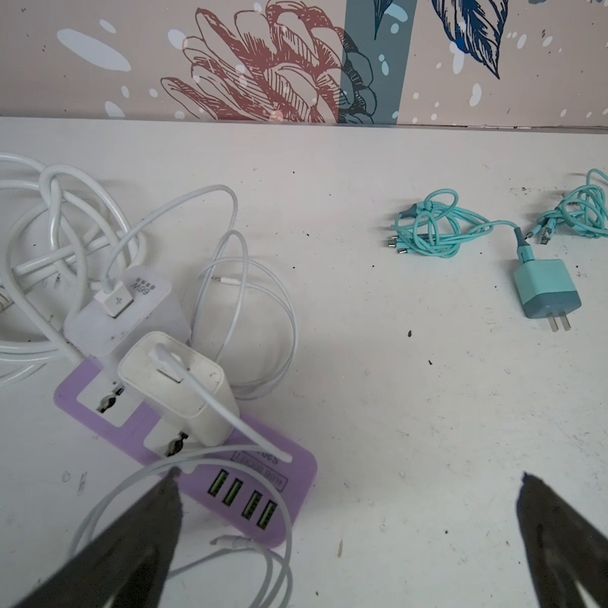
**Question:** What is the projected distance from the fingertips to the teal plug at 542,279 along the approach direction? Roughly is fine.
**Answer:** About 0.22 metres along the axis.

**Question:** How far are the gripper fingertips from the purple power strip at 225,488? Roughly is fine.
**Answer:** About 0.12 metres straight-line.

**Question:** Sideways move to line up with the teal plug at 542,279, please. Roughly is fine.
**Answer:** Best guess: 0.18 metres to the right.

